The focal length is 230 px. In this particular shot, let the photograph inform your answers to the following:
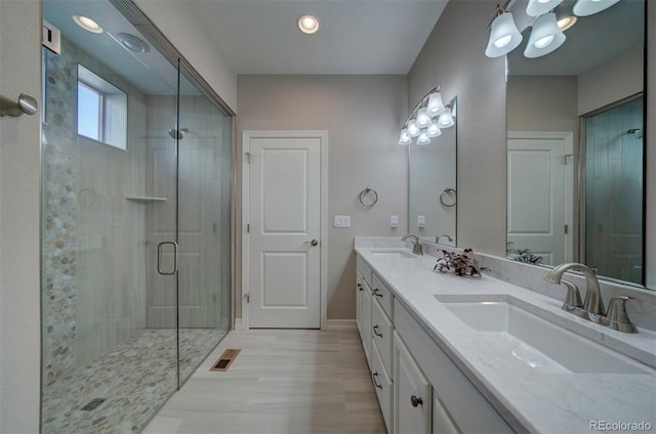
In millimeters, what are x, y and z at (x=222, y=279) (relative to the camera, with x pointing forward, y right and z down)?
(2426, -1103, 662)

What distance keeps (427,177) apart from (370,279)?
41.9 inches

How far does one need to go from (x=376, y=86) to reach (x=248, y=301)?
273cm

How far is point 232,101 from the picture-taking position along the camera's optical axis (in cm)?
244

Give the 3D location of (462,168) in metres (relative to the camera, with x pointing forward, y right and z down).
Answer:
(1.57, 0.91, -0.33)

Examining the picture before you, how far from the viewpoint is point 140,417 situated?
1.39 m

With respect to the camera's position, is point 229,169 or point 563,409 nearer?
point 563,409

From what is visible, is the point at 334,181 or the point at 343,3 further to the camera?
the point at 334,181

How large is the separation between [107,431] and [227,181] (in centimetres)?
196

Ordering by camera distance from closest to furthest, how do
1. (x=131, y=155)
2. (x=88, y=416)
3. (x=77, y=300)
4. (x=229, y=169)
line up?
(x=88, y=416) → (x=77, y=300) → (x=131, y=155) → (x=229, y=169)

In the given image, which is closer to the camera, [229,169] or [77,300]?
[77,300]

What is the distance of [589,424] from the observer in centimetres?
36

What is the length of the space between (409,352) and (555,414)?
0.60 meters

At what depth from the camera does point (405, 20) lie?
6.07 feet

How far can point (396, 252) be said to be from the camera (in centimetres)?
236

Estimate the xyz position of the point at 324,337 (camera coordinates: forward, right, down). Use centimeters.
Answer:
(235, -4, 122)

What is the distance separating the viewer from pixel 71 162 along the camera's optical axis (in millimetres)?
1363

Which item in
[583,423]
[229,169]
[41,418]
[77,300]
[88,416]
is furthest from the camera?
[229,169]

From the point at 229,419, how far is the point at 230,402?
0.13 m

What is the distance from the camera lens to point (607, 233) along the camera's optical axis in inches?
30.5

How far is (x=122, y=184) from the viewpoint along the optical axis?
5.94ft

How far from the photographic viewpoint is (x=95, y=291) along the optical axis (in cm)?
162

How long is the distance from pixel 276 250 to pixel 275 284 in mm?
371
